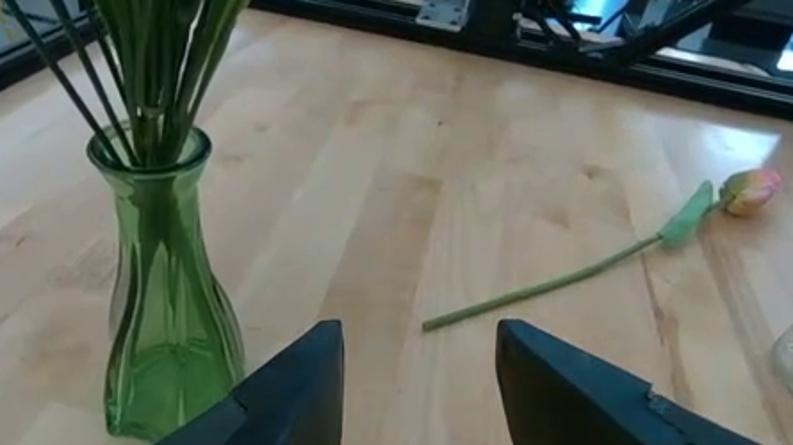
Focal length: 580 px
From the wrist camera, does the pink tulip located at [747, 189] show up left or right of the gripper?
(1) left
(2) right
2
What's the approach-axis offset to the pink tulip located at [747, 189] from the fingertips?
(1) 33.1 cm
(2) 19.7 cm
1
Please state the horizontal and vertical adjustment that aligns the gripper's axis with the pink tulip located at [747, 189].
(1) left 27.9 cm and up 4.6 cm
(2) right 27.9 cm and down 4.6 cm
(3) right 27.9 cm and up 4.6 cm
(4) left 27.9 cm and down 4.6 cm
2
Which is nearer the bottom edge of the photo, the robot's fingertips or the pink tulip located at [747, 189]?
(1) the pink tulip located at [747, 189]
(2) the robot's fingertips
2
